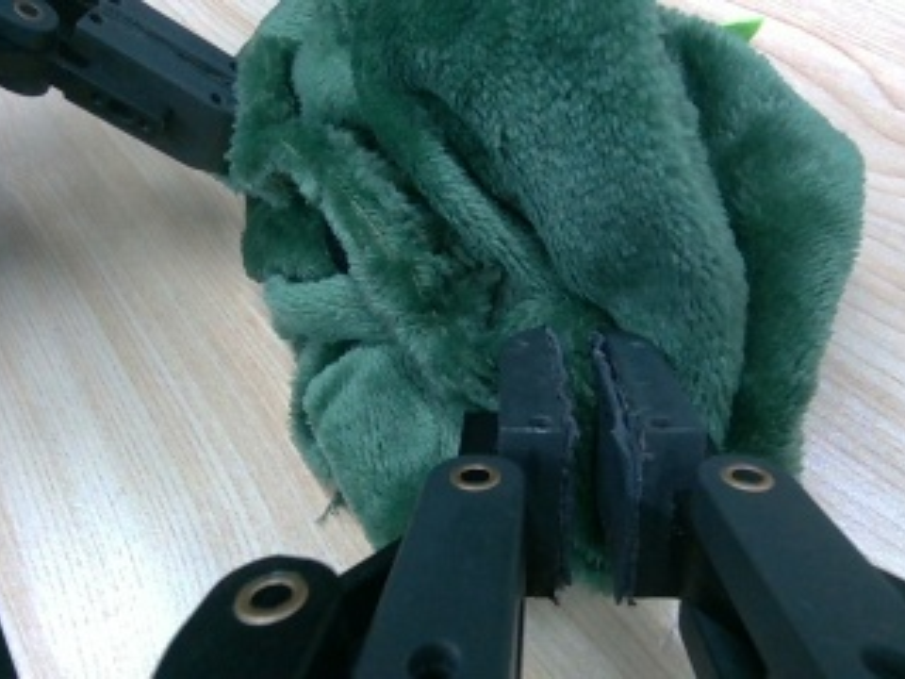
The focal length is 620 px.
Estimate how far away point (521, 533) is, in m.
0.061
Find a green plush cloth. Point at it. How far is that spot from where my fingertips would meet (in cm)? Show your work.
Where the fingertips would meet: at (568, 374), depth: about 11.2 cm
Green plush cloth: at (527, 162), depth: about 10.9 cm
Ahead = object depth - fingertip depth = 10.9 - 11.2 = -0.3 cm
Right of the fingertips: about -0.7 cm
Down from the fingertips: about -3.8 cm
Straight-line distance = sqrt(ahead^2 + right^2 + down^2) = sqrt((-0.3)^2 + (-0.7)^2 + (-3.8)^2) = 3.9 cm
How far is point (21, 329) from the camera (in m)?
0.188
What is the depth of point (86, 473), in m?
0.158
